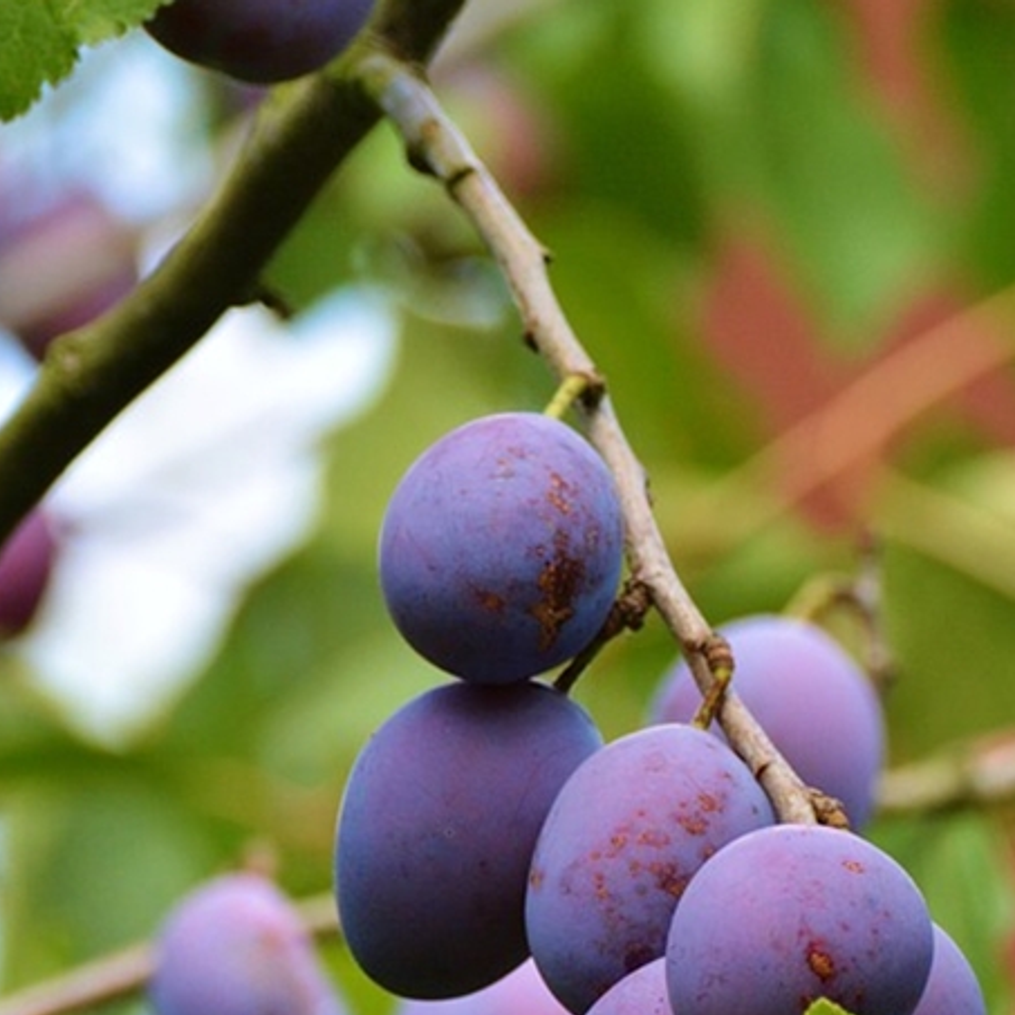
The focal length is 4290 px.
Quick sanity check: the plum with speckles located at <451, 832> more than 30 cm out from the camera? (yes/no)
yes
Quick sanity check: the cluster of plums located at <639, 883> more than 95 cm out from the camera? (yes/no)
no
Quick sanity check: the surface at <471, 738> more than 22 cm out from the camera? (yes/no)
yes
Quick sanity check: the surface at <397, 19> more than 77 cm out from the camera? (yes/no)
no
